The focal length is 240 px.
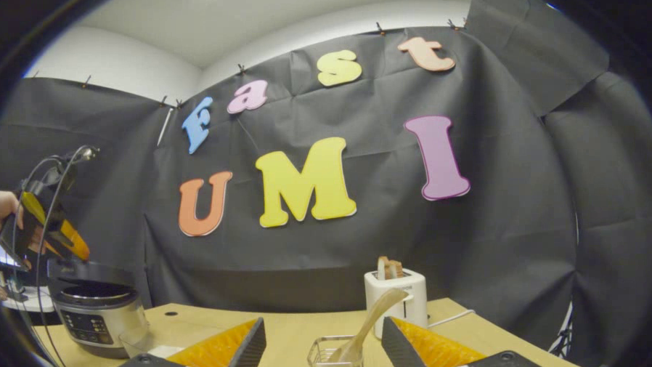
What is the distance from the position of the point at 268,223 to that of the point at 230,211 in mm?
189

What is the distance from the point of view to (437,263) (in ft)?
2.034

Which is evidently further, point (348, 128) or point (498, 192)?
point (348, 128)

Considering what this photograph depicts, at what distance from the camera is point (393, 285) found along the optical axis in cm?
43.2

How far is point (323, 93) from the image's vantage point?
93.2cm

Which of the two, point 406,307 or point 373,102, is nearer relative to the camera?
point 406,307

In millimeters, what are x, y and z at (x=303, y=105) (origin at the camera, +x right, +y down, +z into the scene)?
(-89, -373, 951)

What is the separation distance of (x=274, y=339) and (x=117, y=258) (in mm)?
976

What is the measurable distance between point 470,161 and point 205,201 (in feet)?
3.338

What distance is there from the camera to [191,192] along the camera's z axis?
99.3cm

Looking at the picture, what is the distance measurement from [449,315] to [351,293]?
12.42 inches

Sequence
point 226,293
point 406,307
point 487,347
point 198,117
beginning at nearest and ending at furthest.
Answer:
point 487,347
point 406,307
point 226,293
point 198,117

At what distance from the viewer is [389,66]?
0.860m

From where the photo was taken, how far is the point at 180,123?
3.993ft

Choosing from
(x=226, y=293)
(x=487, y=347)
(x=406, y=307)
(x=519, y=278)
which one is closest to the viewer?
(x=487, y=347)

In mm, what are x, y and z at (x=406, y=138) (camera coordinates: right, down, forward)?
(258, -175, 736)

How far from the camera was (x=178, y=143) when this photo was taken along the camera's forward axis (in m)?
1.163

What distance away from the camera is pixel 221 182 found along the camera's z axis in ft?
3.126

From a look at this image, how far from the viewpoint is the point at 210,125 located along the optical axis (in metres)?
1.115

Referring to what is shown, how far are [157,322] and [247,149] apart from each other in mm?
849

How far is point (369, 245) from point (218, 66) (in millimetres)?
2268

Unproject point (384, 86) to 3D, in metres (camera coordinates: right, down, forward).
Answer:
(0.219, -0.431, 0.835)
